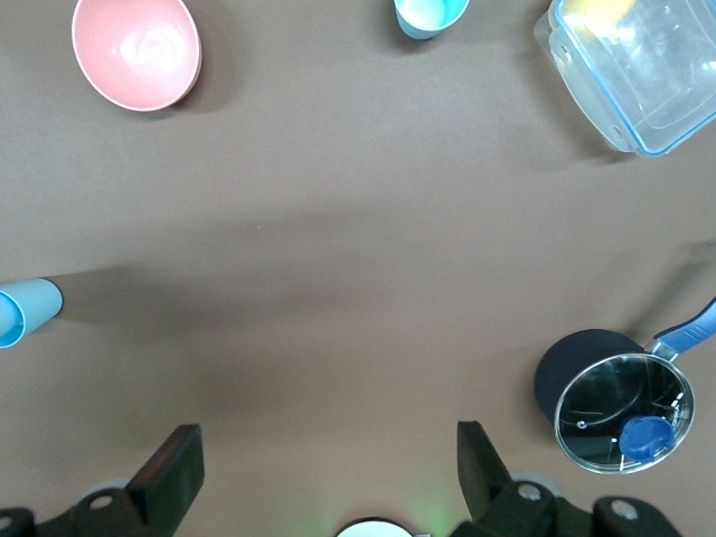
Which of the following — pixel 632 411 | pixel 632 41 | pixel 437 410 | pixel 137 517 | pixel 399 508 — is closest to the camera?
pixel 137 517

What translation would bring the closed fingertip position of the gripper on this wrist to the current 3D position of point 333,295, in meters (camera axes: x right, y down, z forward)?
(-0.025, -0.025, 0.417)

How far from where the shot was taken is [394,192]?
0.543m

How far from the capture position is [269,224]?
21.89 inches

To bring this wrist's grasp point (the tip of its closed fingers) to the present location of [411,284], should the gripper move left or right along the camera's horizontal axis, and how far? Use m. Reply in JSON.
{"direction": "right", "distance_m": 0.077}

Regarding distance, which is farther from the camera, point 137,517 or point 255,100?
point 255,100

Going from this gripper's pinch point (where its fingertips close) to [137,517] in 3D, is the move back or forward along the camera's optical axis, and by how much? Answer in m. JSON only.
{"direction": "back", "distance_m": 0.067}

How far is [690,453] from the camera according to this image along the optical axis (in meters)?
0.637

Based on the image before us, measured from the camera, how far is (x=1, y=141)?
532 millimetres

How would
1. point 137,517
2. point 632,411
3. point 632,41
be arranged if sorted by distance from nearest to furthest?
point 137,517
point 632,41
point 632,411

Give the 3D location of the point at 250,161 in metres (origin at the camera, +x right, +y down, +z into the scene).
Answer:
(-0.137, -0.135, 0.536)

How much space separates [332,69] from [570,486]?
684mm

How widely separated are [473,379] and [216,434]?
387mm

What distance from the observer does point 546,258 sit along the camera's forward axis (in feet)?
1.844

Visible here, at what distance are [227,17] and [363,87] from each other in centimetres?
17.3

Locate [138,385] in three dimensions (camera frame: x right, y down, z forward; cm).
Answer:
(-32.2, 16.6, 62.1)

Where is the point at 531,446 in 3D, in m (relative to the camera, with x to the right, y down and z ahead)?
(0.254, 0.263, 0.639)

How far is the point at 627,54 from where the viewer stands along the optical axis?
0.474 meters

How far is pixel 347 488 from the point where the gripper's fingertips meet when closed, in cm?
57.2

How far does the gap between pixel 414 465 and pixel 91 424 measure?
48.8 centimetres

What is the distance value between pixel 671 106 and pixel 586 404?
36.0 cm

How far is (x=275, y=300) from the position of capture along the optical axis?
58.4 cm

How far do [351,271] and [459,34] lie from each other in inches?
12.19

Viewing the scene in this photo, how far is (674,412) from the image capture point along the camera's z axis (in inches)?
20.68

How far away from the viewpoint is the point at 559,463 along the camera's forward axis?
2.121 ft

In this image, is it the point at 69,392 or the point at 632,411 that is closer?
the point at 632,411
